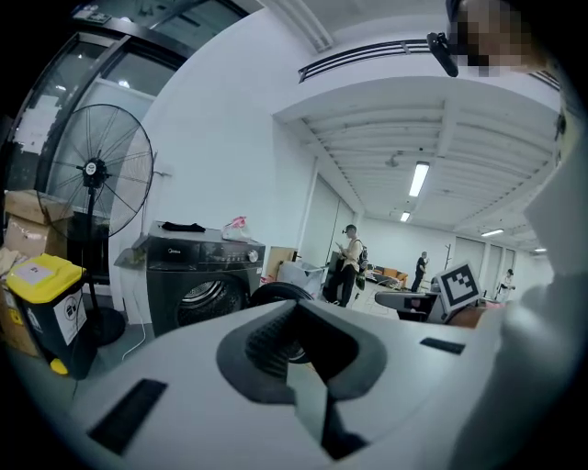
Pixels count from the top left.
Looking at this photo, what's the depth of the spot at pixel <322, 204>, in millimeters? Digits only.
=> 2976
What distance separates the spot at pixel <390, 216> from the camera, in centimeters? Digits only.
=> 441.9
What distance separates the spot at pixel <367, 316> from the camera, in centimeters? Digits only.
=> 7.6
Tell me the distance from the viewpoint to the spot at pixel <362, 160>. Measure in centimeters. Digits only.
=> 227.0
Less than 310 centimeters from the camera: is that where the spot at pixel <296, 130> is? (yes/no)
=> Yes.
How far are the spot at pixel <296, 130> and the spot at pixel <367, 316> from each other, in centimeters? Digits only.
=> 228.5
